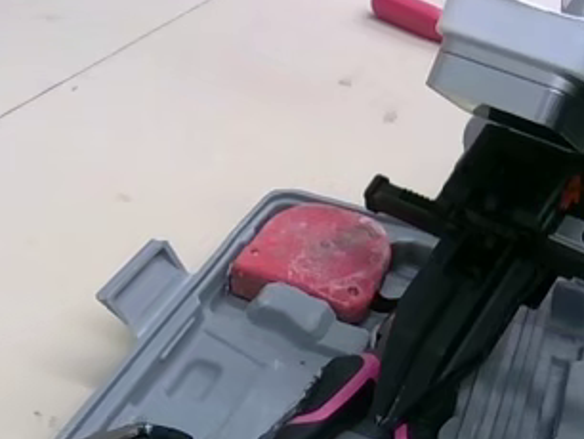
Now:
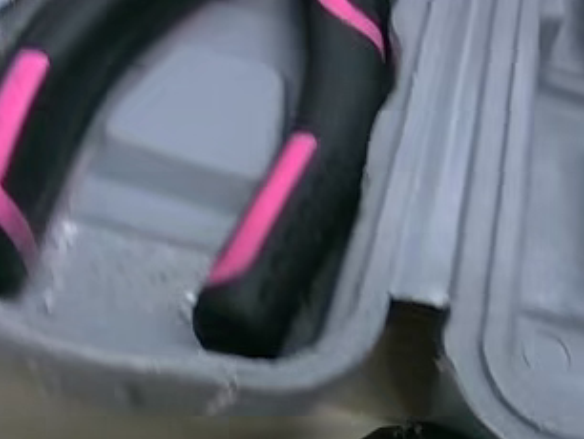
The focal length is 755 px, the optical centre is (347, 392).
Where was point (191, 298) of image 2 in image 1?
out of view
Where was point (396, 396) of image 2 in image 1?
out of view
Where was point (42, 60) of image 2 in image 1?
out of view
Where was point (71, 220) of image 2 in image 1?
out of view
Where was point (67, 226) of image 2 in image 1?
out of view
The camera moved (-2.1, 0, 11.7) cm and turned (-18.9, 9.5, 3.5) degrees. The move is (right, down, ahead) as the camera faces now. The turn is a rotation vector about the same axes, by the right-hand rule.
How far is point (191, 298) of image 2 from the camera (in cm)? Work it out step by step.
Same point in image 1: out of view, so can't triangulate
Depth by eye ≈ 10.8 cm
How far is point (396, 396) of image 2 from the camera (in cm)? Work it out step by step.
Same point in image 1: out of view, so can't triangulate
Depth by eye ≈ 11.0 cm
